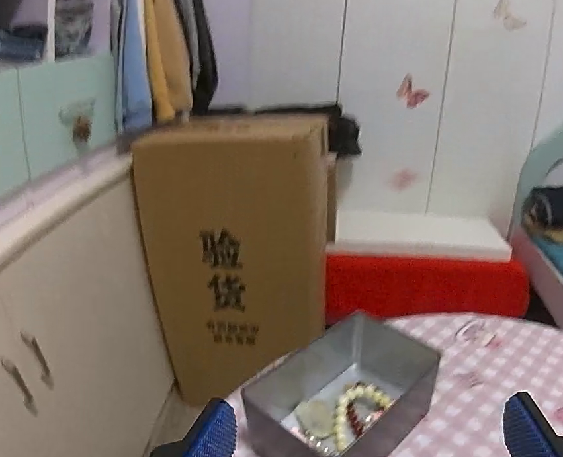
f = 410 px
<question>When you look at this picture and think about how far things are from the camera, which would you say is nearer, the surface at (301, 391) or the surface at (92, 416)?</question>
<answer>The surface at (301, 391)</answer>
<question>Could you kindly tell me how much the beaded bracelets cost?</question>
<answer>Sorry, the photo can't tell me that.</answer>
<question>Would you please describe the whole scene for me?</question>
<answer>A grey open-topped box holding beaded bracelets sits on a pink-and-white checked surface. Behind it stands a tall cardboard box with Chinese characters on its front, next to a red padded-looking object. Pale cabinets, hanging clothes and white panels with butterfly decorations fill the background.</answer>
<question>Range to the grey metal box at (341, 418) in centimeters?</question>
<answer>32cm</answer>
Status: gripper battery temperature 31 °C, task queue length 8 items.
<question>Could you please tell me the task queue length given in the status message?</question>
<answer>The task queue length is 8 items.</answer>
<question>Find the depth of the surface at (46, 94). (in centimeters)</question>
<answer>75cm</answer>
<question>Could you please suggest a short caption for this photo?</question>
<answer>Bedroom with beaded jewellery on a table</answer>
